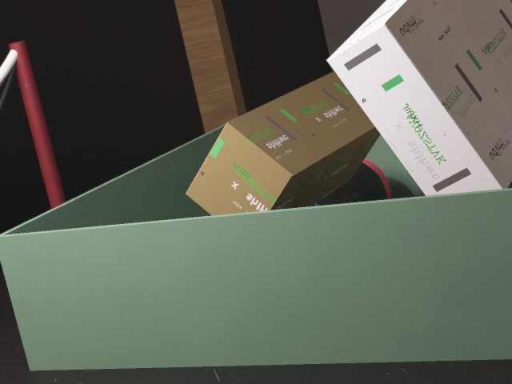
From the lens, the box located at (286, 151) is about 3.4 ft away.
In camera coordinates, the surface at (360, 278) has a depth of 3.1 ft.
The image puts the surface at (190, 130) at a depth of 16.9 ft.
Going straight from the box located at (286, 151) to the surface at (74, 255) covers 0.6 ft.
The camera's distance to the surface at (62, 350) comes out to 3.7 ft.
The camera is separated from the surface at (71, 51) by 15.8 ft.
Looking at the surface at (43, 206) and the surface at (74, 255), the one further back is the surface at (43, 206).
Measured in 3D, the distance from the surface at (113, 168) to the surface at (360, 278) is 13.2 ft.
